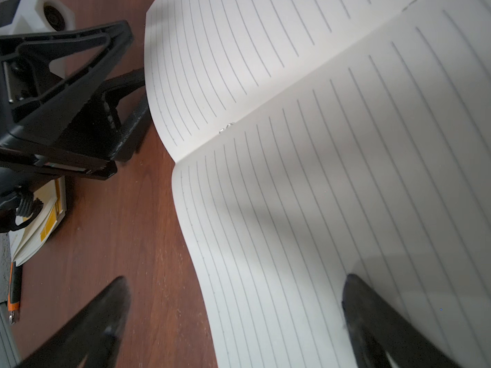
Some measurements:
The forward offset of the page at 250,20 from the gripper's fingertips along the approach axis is 80 millimeters.
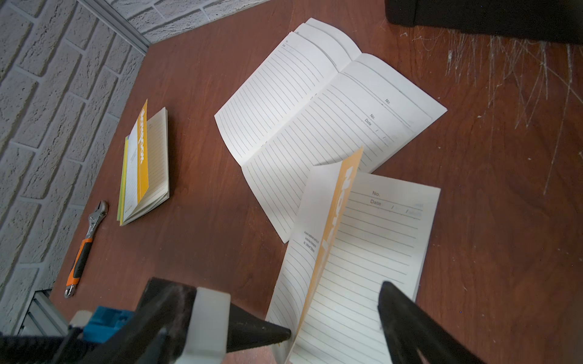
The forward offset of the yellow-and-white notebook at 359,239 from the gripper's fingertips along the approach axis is 117 millimeters.
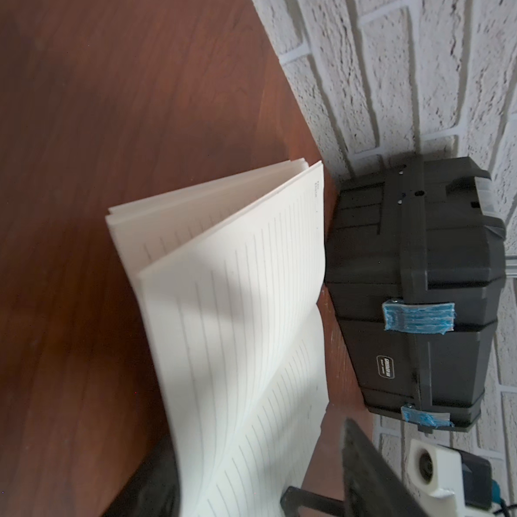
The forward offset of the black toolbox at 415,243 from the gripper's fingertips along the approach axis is 207 millimeters.
